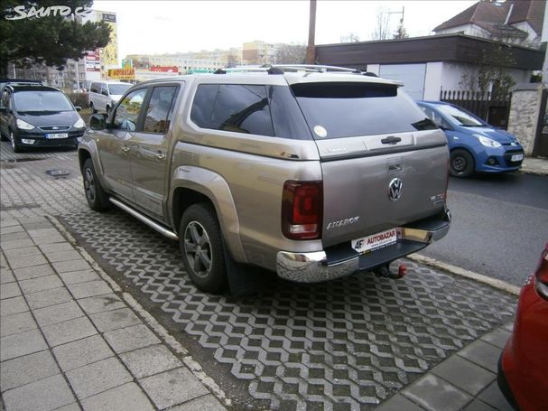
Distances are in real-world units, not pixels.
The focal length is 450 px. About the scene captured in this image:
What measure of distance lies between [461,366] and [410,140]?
171cm

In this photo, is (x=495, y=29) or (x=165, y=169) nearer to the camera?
(x=165, y=169)

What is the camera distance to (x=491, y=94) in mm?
18078

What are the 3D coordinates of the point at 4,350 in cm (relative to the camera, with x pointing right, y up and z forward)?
(-190, -102, 318)

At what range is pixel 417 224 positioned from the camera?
3910 mm

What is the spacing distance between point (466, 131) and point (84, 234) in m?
8.21

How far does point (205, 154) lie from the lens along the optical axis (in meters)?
3.73

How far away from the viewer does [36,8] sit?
22.0 m

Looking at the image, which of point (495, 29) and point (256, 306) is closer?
point (256, 306)

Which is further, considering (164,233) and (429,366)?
(164,233)

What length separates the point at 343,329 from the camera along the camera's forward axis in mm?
3502

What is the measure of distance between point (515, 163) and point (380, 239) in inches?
308

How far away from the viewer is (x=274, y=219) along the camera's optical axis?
10.2 feet

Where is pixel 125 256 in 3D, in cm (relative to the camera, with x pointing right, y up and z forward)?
(-163, -56, 496)

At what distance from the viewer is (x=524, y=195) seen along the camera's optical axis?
333 inches

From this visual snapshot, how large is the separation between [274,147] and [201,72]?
221cm

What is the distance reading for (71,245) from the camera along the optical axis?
5273mm

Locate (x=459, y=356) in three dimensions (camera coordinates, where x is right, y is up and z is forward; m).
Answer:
(1.29, -1.04, 3.12)

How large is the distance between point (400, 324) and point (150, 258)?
2703 mm

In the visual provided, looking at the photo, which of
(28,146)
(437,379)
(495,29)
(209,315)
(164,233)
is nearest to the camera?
(437,379)

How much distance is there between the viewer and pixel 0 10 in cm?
2039

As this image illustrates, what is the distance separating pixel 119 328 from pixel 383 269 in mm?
2208

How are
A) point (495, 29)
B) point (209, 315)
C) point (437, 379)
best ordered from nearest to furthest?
point (437, 379) → point (209, 315) → point (495, 29)
